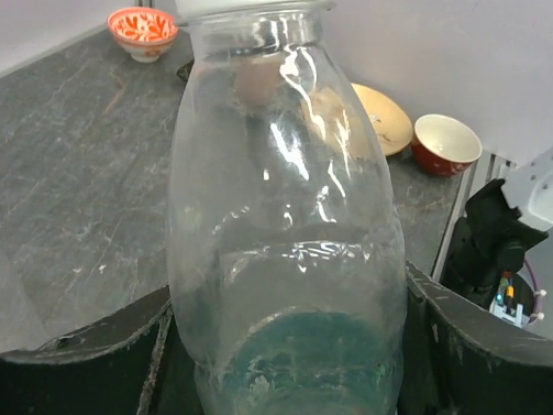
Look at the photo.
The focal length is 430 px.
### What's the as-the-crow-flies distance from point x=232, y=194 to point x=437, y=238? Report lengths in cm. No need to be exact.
About 59 cm.

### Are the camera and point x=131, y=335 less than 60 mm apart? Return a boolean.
False

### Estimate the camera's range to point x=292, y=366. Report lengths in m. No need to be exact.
About 0.08 m.

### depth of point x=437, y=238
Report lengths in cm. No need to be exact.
About 62 cm.

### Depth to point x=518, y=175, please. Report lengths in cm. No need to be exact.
About 45 cm.

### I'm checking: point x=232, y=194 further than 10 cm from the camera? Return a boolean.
False

